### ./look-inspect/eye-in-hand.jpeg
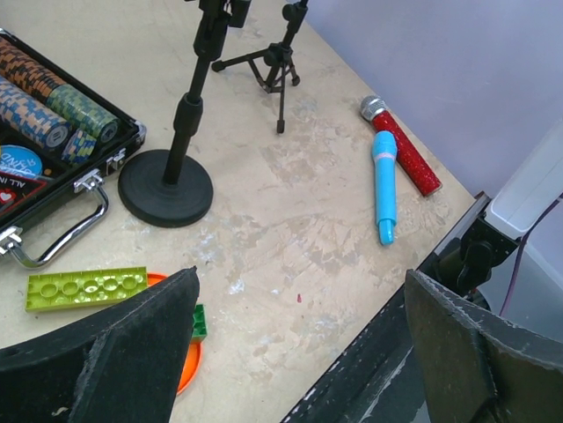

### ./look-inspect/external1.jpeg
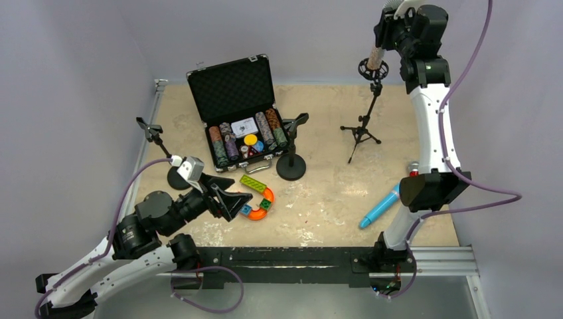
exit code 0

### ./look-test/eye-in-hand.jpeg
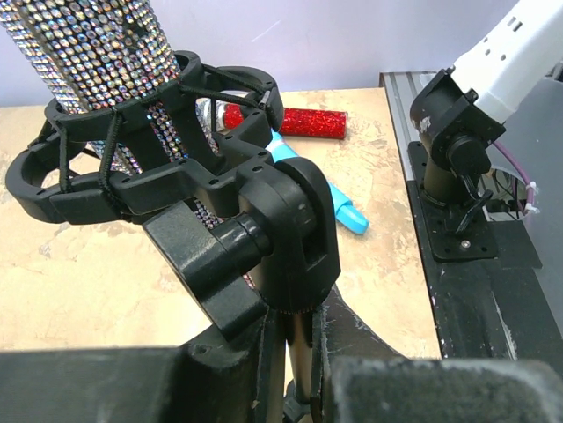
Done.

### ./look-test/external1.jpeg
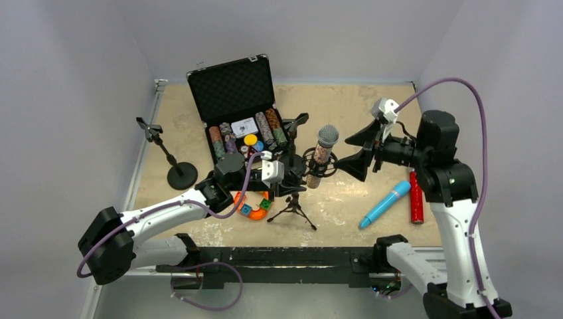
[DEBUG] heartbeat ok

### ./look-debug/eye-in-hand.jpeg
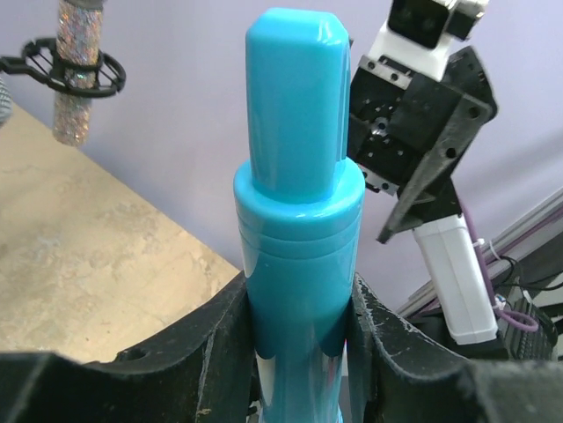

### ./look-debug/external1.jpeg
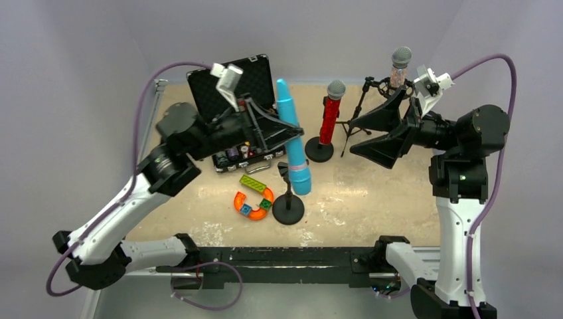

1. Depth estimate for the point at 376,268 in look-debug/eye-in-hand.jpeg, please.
81.3cm
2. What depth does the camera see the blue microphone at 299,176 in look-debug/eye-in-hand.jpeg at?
8.5cm
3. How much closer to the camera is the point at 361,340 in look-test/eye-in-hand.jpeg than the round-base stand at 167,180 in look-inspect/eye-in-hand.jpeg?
38.7cm
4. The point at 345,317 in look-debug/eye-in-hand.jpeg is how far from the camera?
11.4cm
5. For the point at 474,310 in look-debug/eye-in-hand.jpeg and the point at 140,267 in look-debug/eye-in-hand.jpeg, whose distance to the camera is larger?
the point at 140,267 in look-debug/eye-in-hand.jpeg
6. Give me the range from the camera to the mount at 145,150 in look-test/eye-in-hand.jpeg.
12.5cm
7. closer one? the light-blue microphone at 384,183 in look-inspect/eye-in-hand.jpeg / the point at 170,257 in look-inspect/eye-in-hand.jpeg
the point at 170,257 in look-inspect/eye-in-hand.jpeg
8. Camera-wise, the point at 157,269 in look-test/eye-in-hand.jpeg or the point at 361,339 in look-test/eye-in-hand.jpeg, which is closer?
the point at 361,339 in look-test/eye-in-hand.jpeg
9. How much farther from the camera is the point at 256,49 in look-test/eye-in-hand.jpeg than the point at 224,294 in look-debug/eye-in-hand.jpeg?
53.1cm
